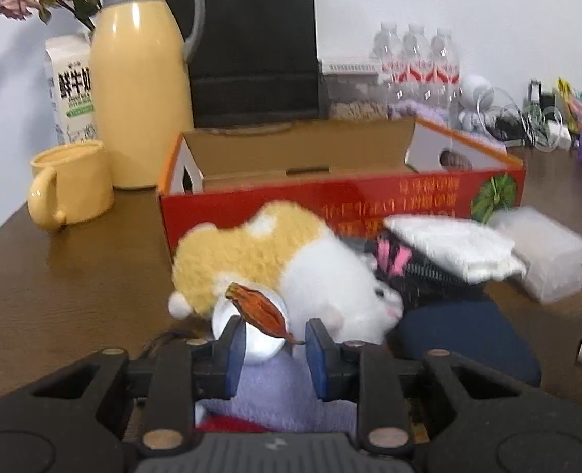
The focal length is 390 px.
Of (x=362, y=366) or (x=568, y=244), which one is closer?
(x=362, y=366)

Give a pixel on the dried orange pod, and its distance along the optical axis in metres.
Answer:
[262, 314], 0.150 metres

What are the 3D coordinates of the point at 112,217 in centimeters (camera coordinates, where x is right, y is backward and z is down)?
(-20.4, -40.8, -2.2)

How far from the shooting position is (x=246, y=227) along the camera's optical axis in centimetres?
23.6

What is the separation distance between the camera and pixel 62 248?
344 millimetres

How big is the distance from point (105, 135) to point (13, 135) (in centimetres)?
41.0

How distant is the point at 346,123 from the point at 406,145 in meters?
0.099

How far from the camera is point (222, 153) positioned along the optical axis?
47.7cm

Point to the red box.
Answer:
(331, 176)

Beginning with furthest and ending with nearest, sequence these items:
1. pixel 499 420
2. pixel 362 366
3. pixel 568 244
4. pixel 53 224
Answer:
pixel 53 224, pixel 568 244, pixel 362 366, pixel 499 420

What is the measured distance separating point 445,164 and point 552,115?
548 millimetres

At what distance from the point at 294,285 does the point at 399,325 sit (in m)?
0.064

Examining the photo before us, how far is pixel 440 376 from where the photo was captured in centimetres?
8.2

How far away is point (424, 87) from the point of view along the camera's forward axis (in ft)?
2.270

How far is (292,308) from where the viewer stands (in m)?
0.196

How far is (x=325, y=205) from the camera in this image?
0.936 ft

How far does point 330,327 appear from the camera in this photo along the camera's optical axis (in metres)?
0.180

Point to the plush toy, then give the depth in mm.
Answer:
[280,259], 217 mm

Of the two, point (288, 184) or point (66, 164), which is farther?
point (66, 164)

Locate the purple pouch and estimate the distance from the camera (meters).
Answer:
(280, 383), 0.166 meters

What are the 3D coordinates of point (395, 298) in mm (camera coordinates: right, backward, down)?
(57, -205, 34)
